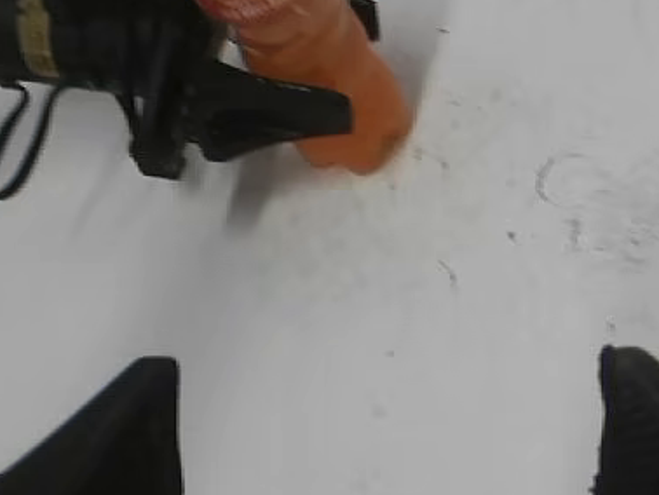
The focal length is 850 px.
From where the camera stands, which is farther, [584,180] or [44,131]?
[44,131]

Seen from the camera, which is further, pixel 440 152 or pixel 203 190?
pixel 203 190

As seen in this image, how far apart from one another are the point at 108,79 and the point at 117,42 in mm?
21

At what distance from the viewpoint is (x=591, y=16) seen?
436mm

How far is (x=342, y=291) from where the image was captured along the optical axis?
409 millimetres

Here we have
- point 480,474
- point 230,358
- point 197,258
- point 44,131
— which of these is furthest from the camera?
point 44,131

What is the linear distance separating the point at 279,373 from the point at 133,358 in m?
0.083

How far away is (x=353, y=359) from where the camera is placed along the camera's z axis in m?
0.389

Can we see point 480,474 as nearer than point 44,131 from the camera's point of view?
Yes

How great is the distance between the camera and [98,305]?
462mm

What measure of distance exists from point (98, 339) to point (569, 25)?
29.3 cm

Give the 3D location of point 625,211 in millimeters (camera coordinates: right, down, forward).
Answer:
(132, -16, 374)

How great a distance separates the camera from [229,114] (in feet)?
1.276

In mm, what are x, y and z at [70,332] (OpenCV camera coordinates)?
(-134, 44, 460)

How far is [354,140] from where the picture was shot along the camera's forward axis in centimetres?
41.8

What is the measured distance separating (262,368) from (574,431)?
0.147 metres

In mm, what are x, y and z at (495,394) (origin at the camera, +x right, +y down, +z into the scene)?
(70, 62, 355)

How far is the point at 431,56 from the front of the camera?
18.24 inches

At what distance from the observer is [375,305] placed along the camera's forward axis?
0.399 m

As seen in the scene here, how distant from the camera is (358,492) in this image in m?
0.357

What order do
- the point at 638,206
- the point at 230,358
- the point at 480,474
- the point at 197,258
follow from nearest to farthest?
the point at 480,474 → the point at 638,206 → the point at 230,358 → the point at 197,258

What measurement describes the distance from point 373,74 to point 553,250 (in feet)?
0.389

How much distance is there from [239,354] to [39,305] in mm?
131
